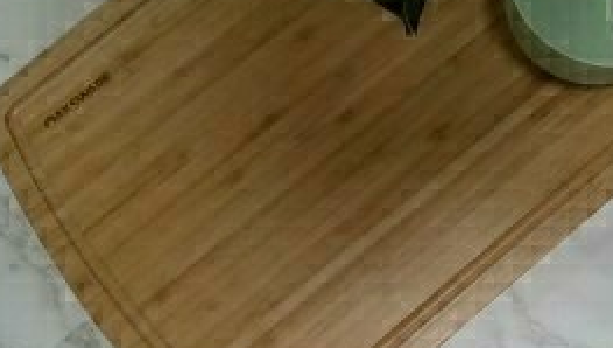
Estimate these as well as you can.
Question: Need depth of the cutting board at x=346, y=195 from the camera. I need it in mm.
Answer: 425

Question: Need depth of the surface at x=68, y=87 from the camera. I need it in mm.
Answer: 466

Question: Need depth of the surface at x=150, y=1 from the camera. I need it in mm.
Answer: 467

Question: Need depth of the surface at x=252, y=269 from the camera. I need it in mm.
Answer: 426

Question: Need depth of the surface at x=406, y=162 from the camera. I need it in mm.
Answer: 423

